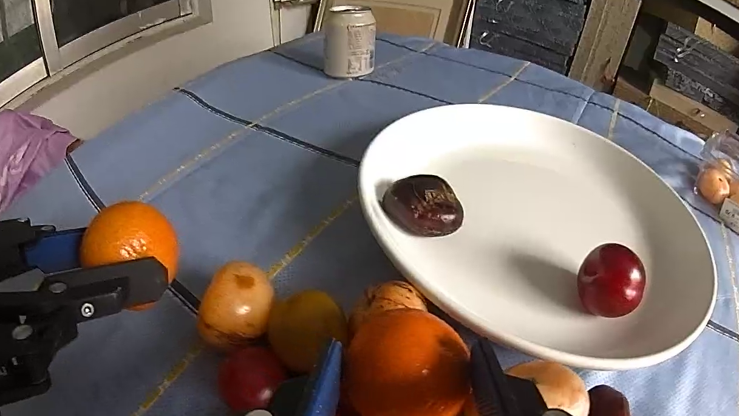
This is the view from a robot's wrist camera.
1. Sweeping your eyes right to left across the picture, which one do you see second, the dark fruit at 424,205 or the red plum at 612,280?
the dark fruit
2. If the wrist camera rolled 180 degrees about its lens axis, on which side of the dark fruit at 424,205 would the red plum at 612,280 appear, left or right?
left
